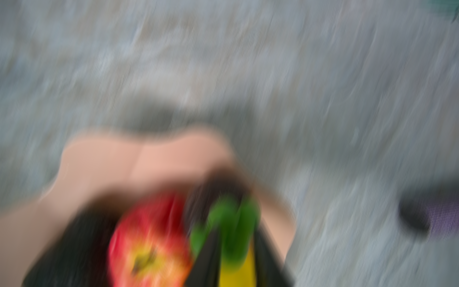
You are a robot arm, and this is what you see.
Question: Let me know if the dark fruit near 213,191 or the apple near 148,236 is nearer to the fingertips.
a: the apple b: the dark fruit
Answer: b

